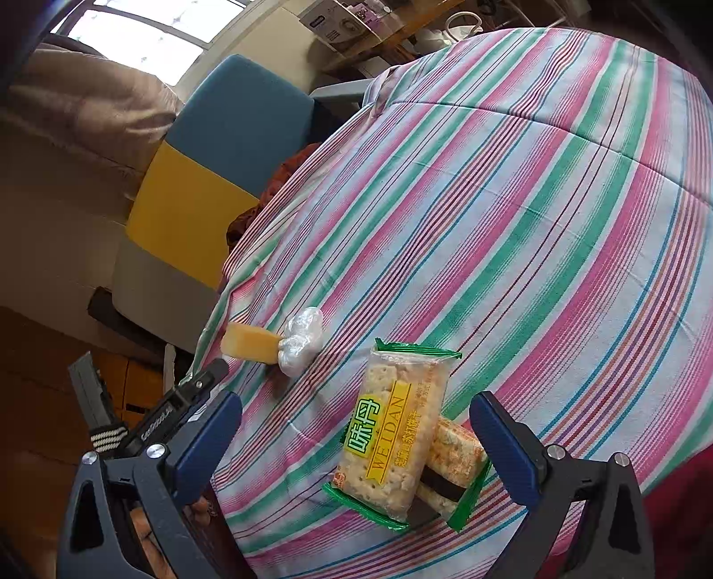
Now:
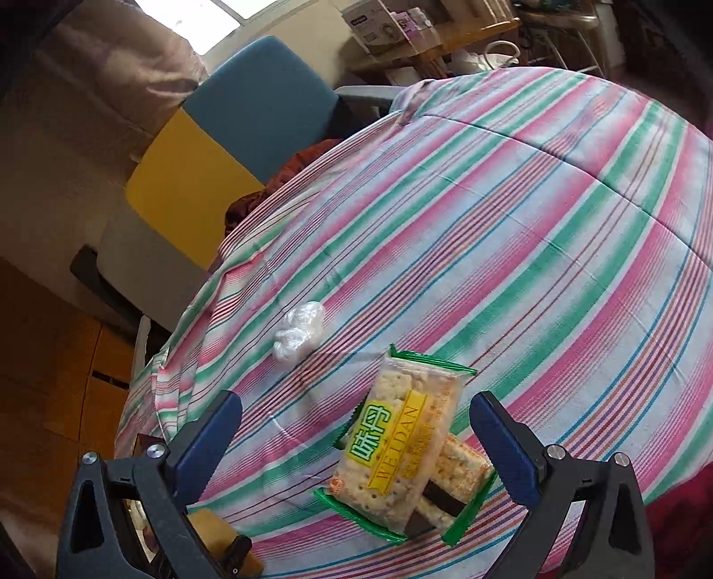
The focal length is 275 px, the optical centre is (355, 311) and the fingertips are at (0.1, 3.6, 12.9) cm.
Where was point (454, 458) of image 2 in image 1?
[448, 442]
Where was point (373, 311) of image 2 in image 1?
[366, 307]
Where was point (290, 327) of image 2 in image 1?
[291, 335]
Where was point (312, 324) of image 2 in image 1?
[309, 329]
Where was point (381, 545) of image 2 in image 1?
[396, 534]
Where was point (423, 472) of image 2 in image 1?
[415, 459]
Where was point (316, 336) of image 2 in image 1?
[316, 340]
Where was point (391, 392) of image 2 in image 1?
[378, 384]
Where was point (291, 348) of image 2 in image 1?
[293, 355]
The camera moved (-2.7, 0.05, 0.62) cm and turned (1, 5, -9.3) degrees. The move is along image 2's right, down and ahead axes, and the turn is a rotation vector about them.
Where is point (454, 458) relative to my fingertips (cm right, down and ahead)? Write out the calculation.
Match in image 1: (448, 442)
Lens distortion: too large to triangulate
Depth by eye ~ 12.8 cm
Right of the camera ~ 5.4 cm
Down from the camera ~ 8.0 cm
From the fingertips = (right, down, depth) - fingertips = (5.4, 8.0, 12.8) - (0.1, 3.6, 12.9) = (5.3, 4.4, -0.1) cm
Between the fingers? no
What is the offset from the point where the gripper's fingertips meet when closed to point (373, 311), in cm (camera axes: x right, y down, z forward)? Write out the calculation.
Match in image 1: (366, 307)
Lens distortion: small
Without the rotation = (366, 307) rotated by (-1, -5, 9.3) degrees = (342, 312)
Shift in x = 342 - 373 = -31 px
Pixels from centre = 342 - 355 = -13 px
Depth = (focal length * move right - pixels from centre * move ahead) / shift = (275 * (-2.7) - (-13) * 0.62) / (-31) = (-742.5 - (-8.06)) / (-31) = -734.44 / (-31) = 23.7 cm
Right of the camera = (x - centre x) * depth / focal length = (373 - 355) * 23.7 / 275 = 1.6 cm
Down from the camera = (y - centre y) * depth / focal length = (311 - 311) * 23.7 / 275 = 0.0 cm
From the fingertips = (right, down, depth) - fingertips = (1.6, 0.0, 23.7) - (0.1, 3.6, 12.9) = (1.5, -3.6, 10.8) cm
Between the fingers? no
